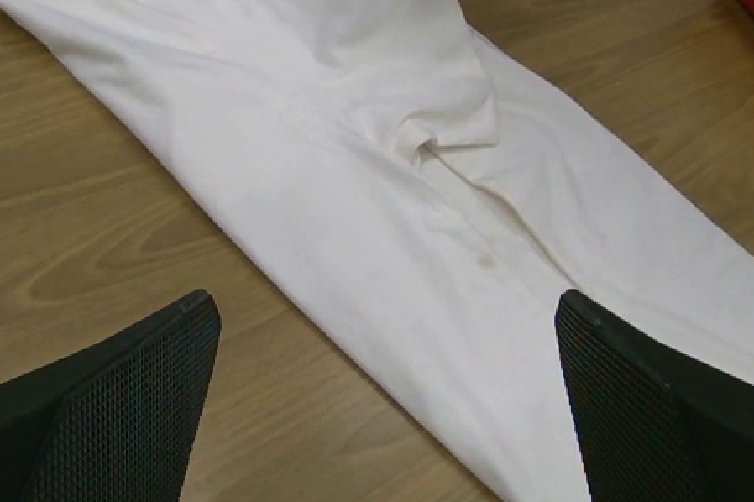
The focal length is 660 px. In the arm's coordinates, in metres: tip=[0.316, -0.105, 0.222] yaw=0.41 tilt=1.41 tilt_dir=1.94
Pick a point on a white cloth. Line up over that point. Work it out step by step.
White cloth: at (418, 190)
Spot straight below the gripper: (297, 469)
Error right in the image ~ 0.058 m
Error up in the image ~ 0.158 m
Image right, in the arm's axes = (cos(yaw), sin(yaw)) = (cos(0.41), sin(0.41)) = (0.917, 0.399)
Image up, in the arm's axes = (-sin(yaw), cos(yaw)) = (-0.399, 0.917)
Move = error right * image right + error up * image up = 0.058 * (0.917, 0.399) + 0.158 * (-0.399, 0.917) = (-0.010, 0.168) m
Target = tip + move = (0.316, -0.105) + (-0.010, 0.168) = (0.306, 0.063) m
Distance to move = sqrt((-0.010)**2 + 0.168**2) = 0.168 m
Already lined up (within 0.02 m)? 0.168 >= 0.02, so no
